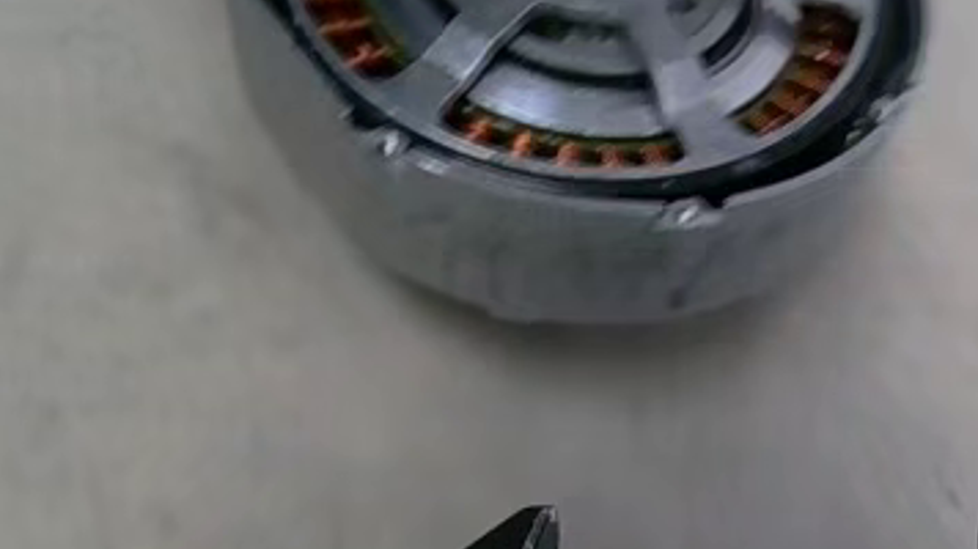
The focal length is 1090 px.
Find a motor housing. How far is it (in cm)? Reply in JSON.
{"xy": [581, 264], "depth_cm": 13.7}
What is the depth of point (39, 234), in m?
0.151
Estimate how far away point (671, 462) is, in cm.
15.9
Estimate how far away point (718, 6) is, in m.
0.151
